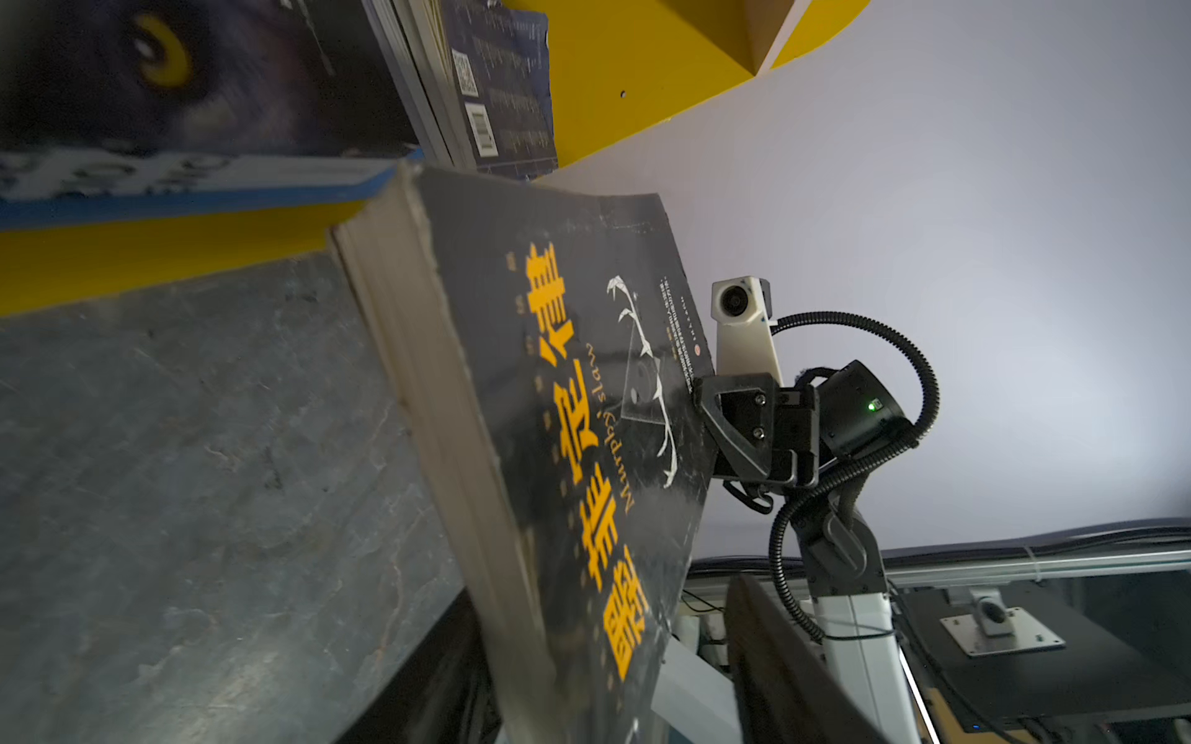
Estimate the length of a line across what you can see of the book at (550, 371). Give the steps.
Actual size: about 12.6 cm
Opposite edges: (481, 175), (657, 673)
Size in pixels = sqrt((657 - 481)^2 + (673 - 175)^2) = 528 px
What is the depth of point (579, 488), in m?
0.095
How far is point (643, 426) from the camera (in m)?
0.148
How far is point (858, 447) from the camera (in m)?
0.334
